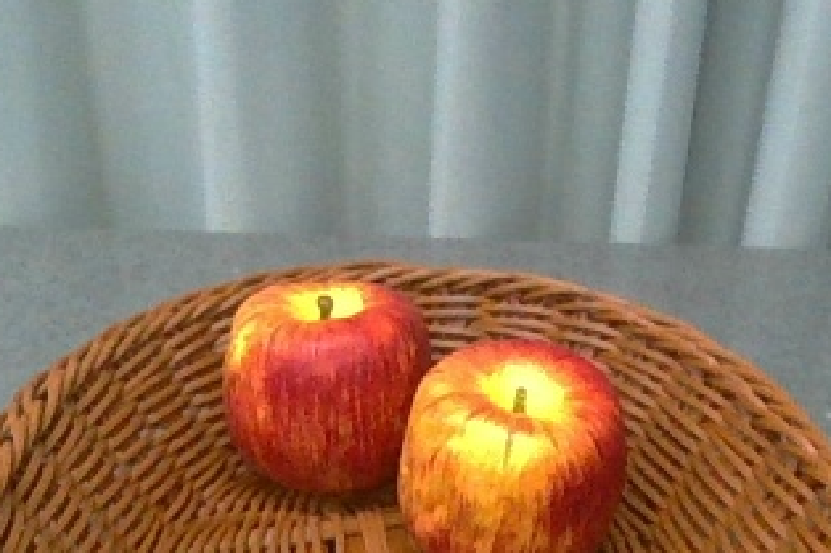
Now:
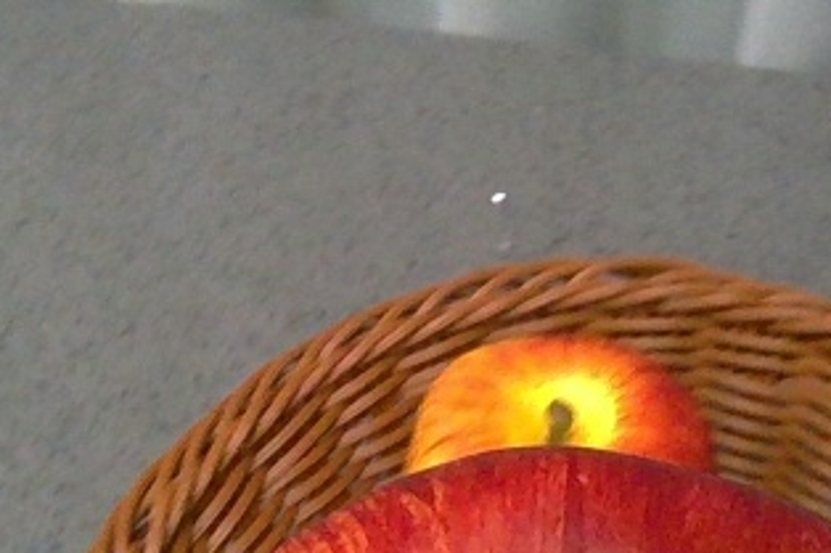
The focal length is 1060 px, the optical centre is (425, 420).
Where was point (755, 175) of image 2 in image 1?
hidden
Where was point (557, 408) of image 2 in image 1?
[323, 299]
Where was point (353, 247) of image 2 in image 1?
hidden
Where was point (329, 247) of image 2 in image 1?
hidden
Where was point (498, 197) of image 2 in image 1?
hidden
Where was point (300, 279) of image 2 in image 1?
hidden
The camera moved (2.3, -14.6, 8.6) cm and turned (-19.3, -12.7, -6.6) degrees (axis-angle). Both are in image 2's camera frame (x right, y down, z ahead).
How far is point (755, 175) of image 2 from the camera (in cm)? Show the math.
In image 1: hidden, so can't triangulate
Depth ≈ 39.8 cm
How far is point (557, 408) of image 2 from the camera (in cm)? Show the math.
In image 1: (323, 299)
Lens distortion: small
Without the rotation = (323, 299) rotated by (19.3, 12.7, 6.6) degrees = (601, -93)
Disparity in y = -93 − 408 = -501 px
Pixels from centre = -93 − 420 = -513 px
Depth = (focal length × move down − pixels from centre × move ahead) / disparity = (1060 × (-14.6) − (-513) × 8.6) / (-501) = (-15476 − (-4411.8)) / (-501) = -11064.2 / (-501) = 22.1 cm
